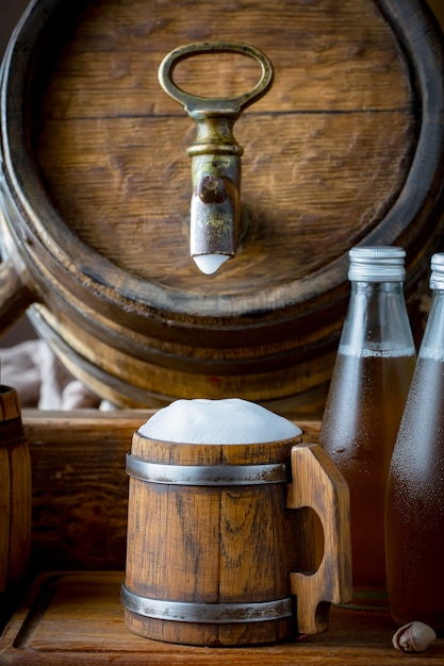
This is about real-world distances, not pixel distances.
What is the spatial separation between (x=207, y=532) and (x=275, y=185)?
1.34ft

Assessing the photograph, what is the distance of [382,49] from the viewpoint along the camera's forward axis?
3.26 ft

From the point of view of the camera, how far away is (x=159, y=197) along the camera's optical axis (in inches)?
38.9

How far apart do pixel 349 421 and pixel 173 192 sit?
0.31 meters

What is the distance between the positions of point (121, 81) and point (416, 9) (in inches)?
11.9

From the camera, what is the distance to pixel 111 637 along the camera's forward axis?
2.48ft

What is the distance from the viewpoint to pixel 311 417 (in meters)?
1.00

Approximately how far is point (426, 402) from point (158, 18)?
50 centimetres

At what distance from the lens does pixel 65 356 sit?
1.07 metres

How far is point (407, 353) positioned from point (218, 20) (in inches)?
16.1

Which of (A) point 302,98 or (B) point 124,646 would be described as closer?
(B) point 124,646

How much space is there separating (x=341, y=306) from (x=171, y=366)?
179 mm

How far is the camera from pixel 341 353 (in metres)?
0.85

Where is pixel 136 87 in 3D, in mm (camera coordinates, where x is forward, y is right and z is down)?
(999, -86, -249)

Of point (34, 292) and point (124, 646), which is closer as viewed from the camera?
point (124, 646)

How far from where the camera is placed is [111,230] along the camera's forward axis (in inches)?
38.5

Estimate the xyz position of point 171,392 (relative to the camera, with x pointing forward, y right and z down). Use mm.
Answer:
(1008, -51, 60)

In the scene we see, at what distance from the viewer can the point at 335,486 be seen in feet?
2.27

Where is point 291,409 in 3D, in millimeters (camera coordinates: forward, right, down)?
(1008, 71, 78)

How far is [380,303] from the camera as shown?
0.83 meters
